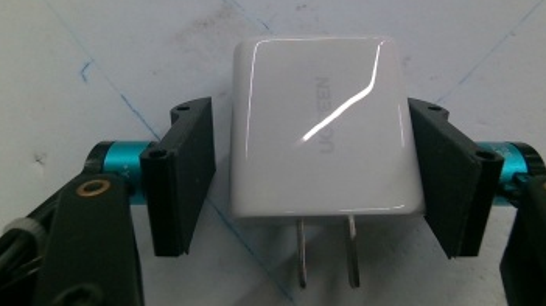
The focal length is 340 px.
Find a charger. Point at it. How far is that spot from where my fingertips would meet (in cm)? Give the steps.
Where the fingertips would meet: pixel (304, 142), depth ≈ 11.4 cm
Charger: pixel (324, 156), depth ≈ 7.8 cm
Ahead = object depth - fingertip depth = 7.8 - 11.4 = -3.6 cm
Right of the fingertips ≈ 0.2 cm
Down from the fingertips ≈ 0.1 cm
Straight-line distance = √(ahead² + right² + down²) = √((-3.6)² + 0.2² + 0.1²) = 3.6 cm
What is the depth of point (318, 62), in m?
0.087
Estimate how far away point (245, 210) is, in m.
0.084
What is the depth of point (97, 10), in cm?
13.1
